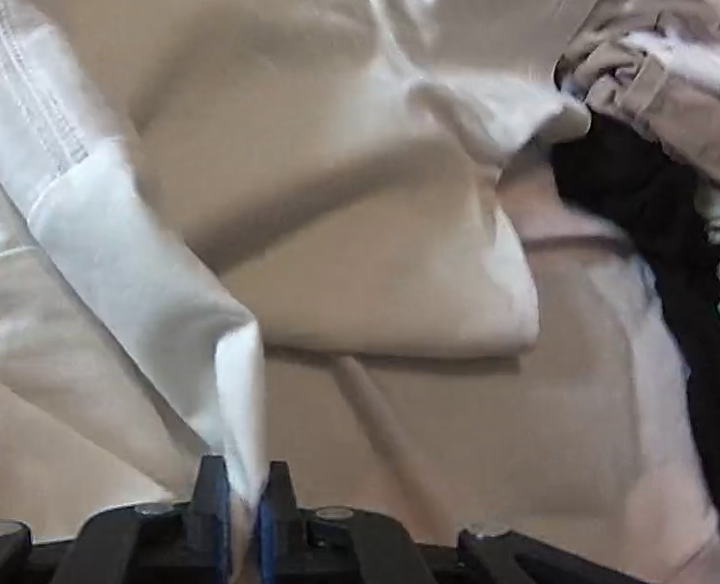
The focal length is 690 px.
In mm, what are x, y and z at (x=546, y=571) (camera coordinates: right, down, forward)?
(24, 34, 80)

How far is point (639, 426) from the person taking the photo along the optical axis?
0.340 meters

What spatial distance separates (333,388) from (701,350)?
0.230 metres

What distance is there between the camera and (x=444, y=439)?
0.281 m

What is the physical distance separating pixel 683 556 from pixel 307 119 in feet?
0.928

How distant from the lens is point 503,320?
0.292 metres

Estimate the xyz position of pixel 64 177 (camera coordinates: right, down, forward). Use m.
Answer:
(-0.060, -0.024, 0.136)

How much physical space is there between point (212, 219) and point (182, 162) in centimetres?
2.7

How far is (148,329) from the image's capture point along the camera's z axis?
13.6cm

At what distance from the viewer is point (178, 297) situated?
0.136 m

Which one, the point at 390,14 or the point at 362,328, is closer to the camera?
the point at 362,328

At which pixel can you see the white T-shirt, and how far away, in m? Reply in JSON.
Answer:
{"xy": [185, 73], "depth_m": 0.268}

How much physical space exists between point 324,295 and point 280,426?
0.054m

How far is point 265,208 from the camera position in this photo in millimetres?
259

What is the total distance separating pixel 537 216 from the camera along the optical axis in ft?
1.170

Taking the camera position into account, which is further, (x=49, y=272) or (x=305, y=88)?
(x=305, y=88)

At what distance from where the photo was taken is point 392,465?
264 millimetres

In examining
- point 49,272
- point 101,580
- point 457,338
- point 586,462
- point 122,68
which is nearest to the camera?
point 101,580
